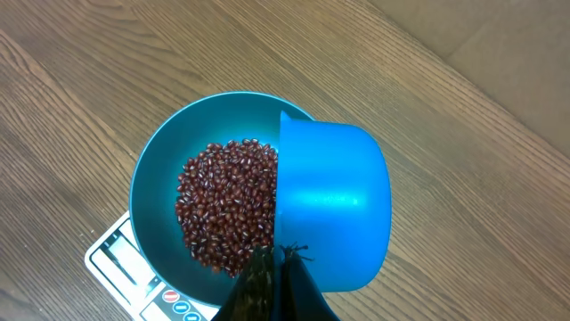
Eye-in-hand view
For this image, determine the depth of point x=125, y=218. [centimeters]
28.7cm

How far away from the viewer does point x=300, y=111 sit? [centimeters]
24.6cm

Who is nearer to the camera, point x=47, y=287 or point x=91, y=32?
Point x=47, y=287

